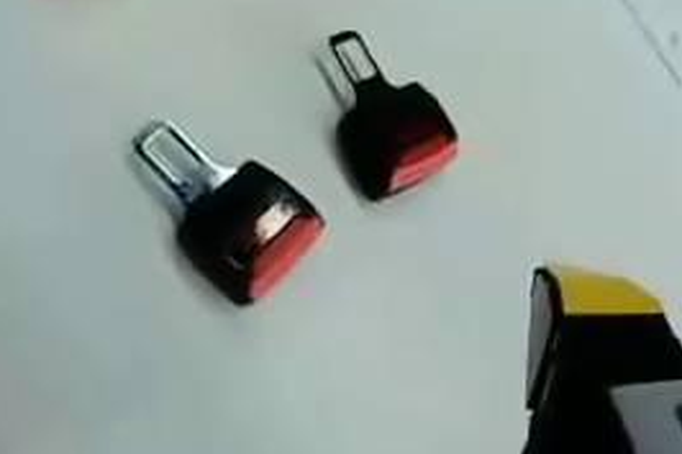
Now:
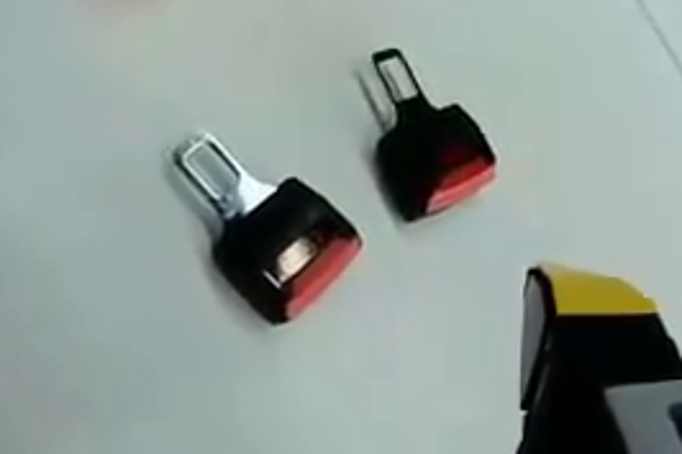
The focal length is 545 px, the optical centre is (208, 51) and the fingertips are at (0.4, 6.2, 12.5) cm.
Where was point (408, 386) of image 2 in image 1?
[380, 365]
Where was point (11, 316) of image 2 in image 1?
out of view
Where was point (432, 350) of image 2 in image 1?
[401, 328]
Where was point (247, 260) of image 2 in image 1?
[210, 243]
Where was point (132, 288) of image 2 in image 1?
[100, 275]
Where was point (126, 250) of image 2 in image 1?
[93, 238]
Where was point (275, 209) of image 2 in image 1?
[236, 191]
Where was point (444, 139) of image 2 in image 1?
[404, 117]
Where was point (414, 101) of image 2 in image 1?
[372, 80]
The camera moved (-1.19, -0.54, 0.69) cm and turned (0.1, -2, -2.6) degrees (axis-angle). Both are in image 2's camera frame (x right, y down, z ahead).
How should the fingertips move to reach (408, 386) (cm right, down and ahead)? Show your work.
Same point in image 1: (380, 365)
Lens distortion: too large to triangulate
Estimated depth ≈ 21.0 cm
Right of the camera ≈ 9.5 cm
Down from the camera ≈ 15.9 cm
Offset = (right, down, depth) - fingertips = (9.5, 15.9, 21.0) - (0.4, 6.2, 12.5) = (9.1, 9.7, 8.5) cm
Between the fingers? no
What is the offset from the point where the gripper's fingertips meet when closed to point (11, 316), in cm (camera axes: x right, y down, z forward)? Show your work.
Same point in image 1: out of view, so can't triangulate
Estimated depth ≈ 20.2 cm
Right of the camera ≈ -8.4 cm
Down from the camera ≈ 11.3 cm
Offset = (right, down, depth) - fingertips = (-8.4, 11.3, 20.2) - (0.4, 6.2, 12.5) = (-8.8, 5.1, 7.7) cm
Between the fingers? no
